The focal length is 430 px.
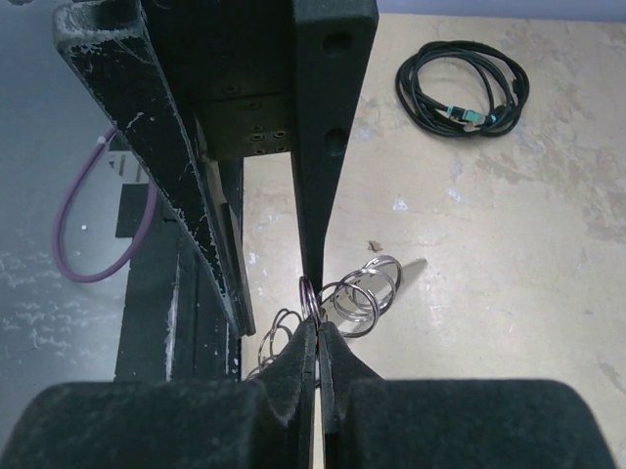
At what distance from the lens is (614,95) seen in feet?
1.970

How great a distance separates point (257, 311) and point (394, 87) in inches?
13.96

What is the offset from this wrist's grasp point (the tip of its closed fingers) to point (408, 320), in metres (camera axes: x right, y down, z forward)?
(0.096, 0.060, 0.283)

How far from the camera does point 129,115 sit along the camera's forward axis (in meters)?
0.114

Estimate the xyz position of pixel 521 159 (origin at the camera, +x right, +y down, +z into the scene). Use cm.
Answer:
(26.7, -9.6, 53.5)

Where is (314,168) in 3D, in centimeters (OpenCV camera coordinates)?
(0.1, -2.1, 13.5)

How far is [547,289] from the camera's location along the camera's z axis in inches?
17.97

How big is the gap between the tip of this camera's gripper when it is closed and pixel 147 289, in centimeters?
32.2

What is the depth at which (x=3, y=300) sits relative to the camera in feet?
1.340

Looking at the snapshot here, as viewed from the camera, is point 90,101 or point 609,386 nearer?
point 609,386

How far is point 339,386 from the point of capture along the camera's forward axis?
0.080 m

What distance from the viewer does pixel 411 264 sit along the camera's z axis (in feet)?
1.508

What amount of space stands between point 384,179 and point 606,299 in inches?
11.03

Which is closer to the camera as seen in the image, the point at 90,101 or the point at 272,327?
the point at 272,327

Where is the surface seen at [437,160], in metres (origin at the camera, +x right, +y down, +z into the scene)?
(0.155, -0.092, 0.525)

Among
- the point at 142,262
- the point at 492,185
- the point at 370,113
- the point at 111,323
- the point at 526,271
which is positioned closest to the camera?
the point at 111,323

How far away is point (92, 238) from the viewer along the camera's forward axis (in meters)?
0.442

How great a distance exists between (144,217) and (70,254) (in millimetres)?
80

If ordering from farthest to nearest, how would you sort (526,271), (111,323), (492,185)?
1. (492,185)
2. (526,271)
3. (111,323)

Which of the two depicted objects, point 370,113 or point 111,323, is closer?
point 111,323

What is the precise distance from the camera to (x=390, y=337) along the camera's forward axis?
0.422 m

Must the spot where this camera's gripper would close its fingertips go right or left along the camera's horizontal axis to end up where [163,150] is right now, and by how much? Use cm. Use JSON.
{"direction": "left", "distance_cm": 4.5}

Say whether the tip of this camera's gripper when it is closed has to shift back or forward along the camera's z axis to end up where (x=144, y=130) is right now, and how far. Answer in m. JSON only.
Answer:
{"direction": "back", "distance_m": 0.029}

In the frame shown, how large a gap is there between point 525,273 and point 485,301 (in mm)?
63

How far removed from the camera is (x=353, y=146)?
0.526 m

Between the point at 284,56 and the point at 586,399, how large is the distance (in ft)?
1.476

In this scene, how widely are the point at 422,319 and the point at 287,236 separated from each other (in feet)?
0.549
